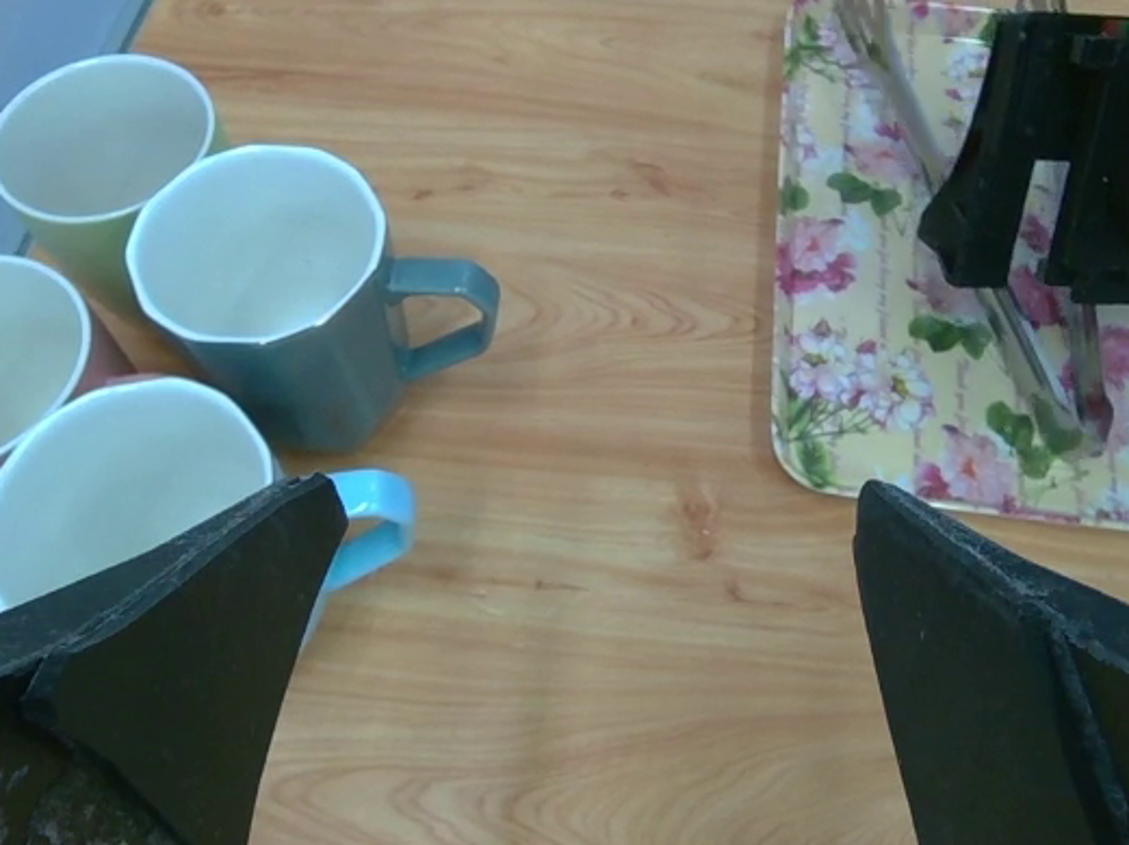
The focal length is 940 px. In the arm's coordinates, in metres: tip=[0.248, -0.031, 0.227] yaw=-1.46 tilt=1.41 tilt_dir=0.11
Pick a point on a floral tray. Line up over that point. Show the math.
Floral tray: at (898, 412)
Where the gripper would land: (585, 741)
Gap right in the image ≈ 0.133 m
Gap up in the image ≈ 0.134 m
Image right, in the arm's axes = (cos(yaw), sin(yaw)) = (cos(-1.46), sin(-1.46)) = (0.111, -0.994)
Image up, in the arm's axes = (-sin(yaw), cos(yaw)) = (0.994, 0.111)
Move = gap right × image right + gap up × image up = 0.133 × (0.111, -0.994) + 0.134 × (0.994, 0.111) = (0.148, -0.117) m
Target = tip + move = (0.248, -0.031) + (0.148, -0.117) = (0.396, -0.148) m
Distance to move = √(0.148² + (-0.117)²) = 0.189 m
Already lined up (within 0.02 m)? 0.189 ≥ 0.02, so no
